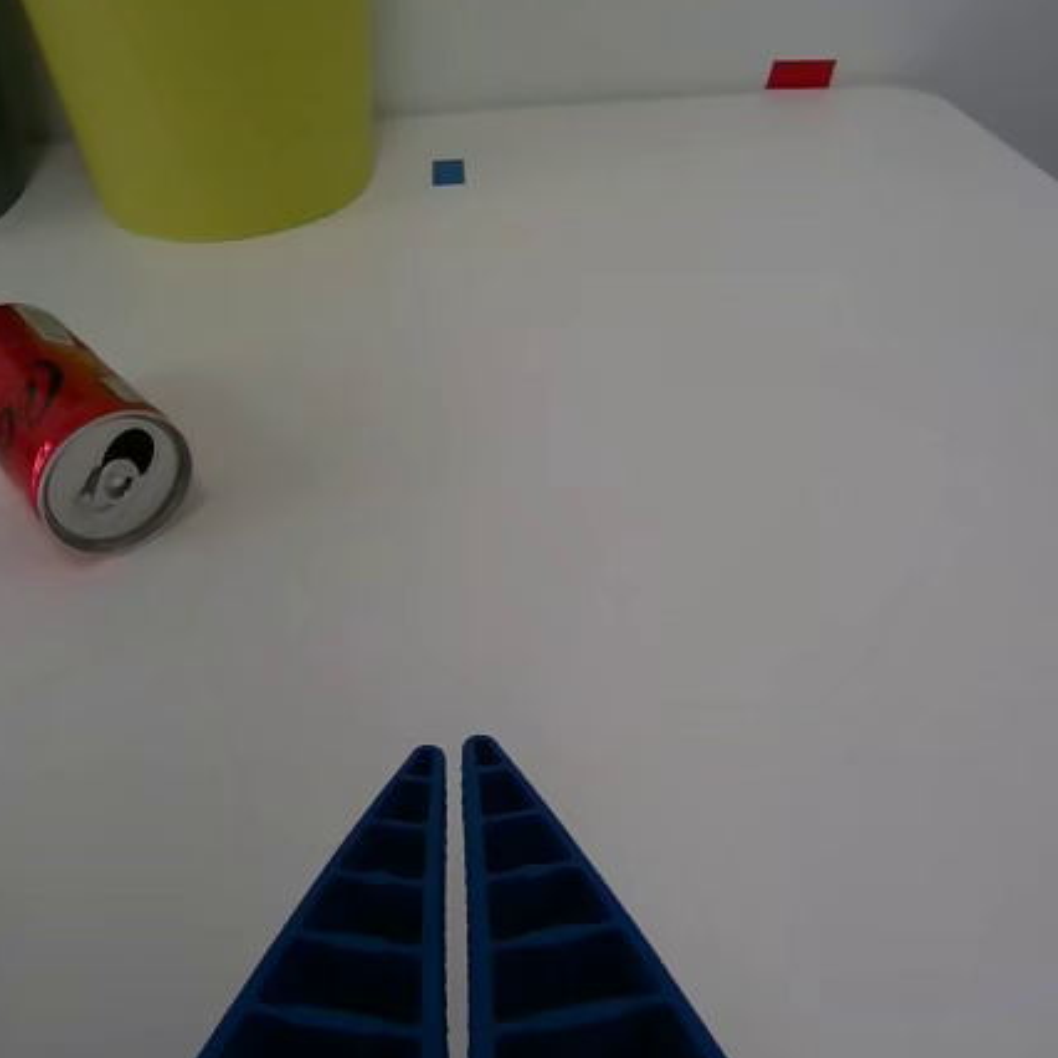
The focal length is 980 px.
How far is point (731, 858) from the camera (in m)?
0.24
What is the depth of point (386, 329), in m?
0.44
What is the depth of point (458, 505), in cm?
34.4
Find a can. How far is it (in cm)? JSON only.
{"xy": [60, 428], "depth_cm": 30.3}
